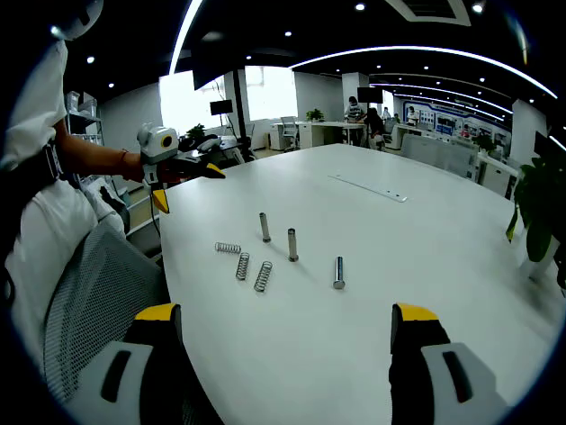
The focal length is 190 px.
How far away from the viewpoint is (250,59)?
380.1 cm

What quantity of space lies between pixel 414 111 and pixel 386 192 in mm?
7247

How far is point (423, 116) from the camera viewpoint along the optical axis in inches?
187.84

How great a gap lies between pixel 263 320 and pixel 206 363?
0.096m

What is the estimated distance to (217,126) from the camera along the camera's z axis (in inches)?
163.36

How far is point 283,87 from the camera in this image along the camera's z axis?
183.63 inches

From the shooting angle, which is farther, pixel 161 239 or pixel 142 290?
pixel 161 239

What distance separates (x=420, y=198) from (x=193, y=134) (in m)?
3.215

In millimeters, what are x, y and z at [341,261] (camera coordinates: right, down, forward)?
(93, 78, 284)

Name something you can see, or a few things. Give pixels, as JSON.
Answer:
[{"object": "grey mesh chair", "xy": [96, 302]}]

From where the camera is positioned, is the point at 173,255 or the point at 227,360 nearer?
the point at 227,360

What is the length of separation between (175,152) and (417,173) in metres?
0.869

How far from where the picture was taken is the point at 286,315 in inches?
8.66

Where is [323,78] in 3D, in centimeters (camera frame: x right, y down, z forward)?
(131.1, -447.5, 509.0)

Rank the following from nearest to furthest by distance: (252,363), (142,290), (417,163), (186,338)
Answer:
(252,363), (186,338), (142,290), (417,163)

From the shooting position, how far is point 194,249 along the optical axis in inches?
14.00

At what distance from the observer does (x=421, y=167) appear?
75.9 centimetres

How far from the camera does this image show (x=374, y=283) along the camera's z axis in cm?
24.6
